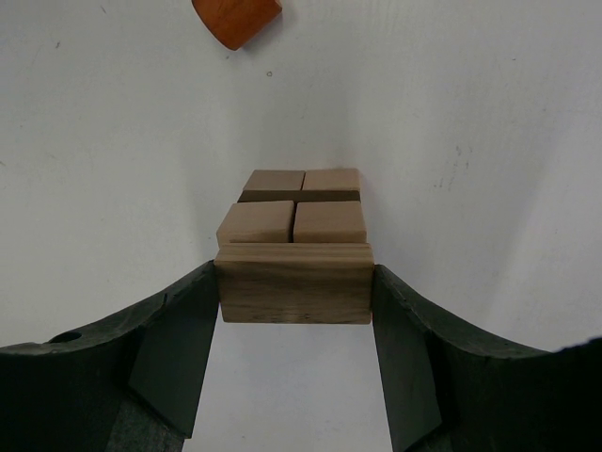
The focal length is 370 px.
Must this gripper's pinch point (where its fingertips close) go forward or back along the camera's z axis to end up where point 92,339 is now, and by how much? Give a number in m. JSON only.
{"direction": "back", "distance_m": 0.077}

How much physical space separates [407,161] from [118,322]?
169 millimetres

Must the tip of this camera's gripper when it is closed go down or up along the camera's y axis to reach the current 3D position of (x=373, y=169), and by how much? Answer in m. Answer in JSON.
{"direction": "up", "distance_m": 0.050}

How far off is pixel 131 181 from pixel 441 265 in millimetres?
203

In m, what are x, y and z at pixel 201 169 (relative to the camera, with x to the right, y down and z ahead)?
(-0.064, -0.033, 0.220)

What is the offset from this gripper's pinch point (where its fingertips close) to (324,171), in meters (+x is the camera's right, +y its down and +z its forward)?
(0.015, -0.048, 0.062)

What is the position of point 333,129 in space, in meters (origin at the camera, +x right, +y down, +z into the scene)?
(0.014, -0.052, 0.203)

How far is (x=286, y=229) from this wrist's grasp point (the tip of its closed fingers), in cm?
1.7

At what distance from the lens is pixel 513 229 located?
0.224 metres

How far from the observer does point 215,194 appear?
0.227 metres

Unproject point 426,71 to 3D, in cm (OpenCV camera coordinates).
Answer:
(6.0, -7.7, 18.5)

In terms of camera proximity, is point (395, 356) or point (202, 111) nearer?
point (395, 356)

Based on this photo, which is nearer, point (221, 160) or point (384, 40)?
point (384, 40)

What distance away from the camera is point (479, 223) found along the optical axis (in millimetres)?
224

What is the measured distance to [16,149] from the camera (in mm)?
222

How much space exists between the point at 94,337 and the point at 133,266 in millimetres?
201

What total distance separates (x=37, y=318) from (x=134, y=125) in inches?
7.63

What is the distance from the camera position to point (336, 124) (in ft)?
0.661

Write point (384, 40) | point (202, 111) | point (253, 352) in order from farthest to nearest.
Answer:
1. point (253, 352)
2. point (202, 111)
3. point (384, 40)

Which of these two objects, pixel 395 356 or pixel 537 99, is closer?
pixel 395 356

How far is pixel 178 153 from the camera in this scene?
0.216m

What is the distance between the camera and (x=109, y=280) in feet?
0.874

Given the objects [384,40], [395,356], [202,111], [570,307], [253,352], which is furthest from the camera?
[253,352]

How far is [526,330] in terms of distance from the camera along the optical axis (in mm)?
261

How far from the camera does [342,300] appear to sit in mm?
144

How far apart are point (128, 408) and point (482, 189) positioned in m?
0.203

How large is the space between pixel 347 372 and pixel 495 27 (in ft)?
0.822
